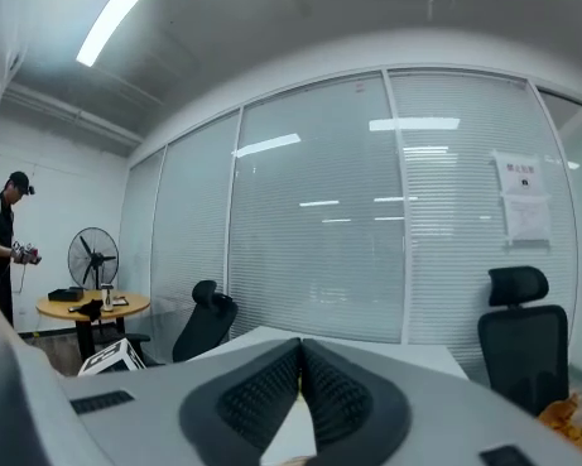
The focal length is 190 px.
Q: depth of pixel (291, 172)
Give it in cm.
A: Somewhere near 114 cm.
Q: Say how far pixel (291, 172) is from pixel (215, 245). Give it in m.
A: Approximately 0.73 m.
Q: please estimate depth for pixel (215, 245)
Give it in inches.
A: Its depth is about 51 in.
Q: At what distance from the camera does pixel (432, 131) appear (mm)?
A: 828 mm from the camera.
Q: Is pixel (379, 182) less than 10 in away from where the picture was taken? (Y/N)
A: N
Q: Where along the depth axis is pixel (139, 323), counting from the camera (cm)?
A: About 171 cm from the camera.
